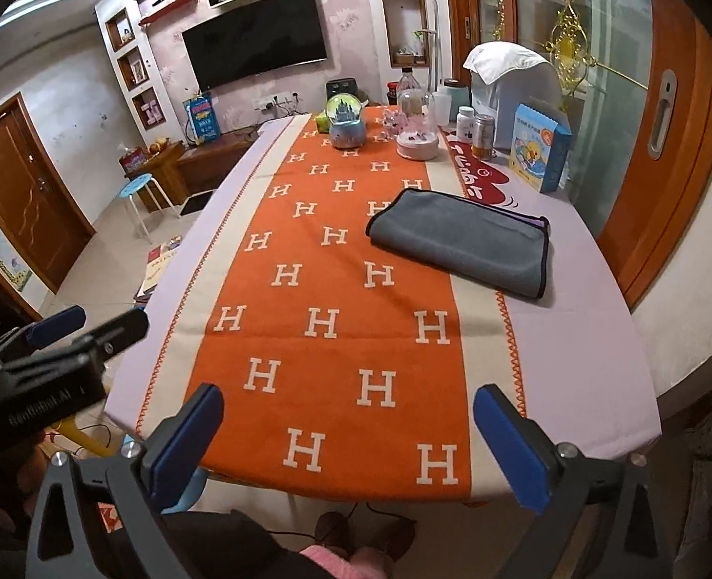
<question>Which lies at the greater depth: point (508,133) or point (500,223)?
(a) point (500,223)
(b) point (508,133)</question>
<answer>(b)</answer>
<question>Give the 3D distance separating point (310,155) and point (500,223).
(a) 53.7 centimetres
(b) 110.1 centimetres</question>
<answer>(a)</answer>
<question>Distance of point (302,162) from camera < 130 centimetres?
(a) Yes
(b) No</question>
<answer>(a)</answer>
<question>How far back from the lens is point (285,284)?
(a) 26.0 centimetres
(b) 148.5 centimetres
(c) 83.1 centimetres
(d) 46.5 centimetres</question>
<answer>(d)</answer>
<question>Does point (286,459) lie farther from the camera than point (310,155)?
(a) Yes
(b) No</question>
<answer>(b)</answer>
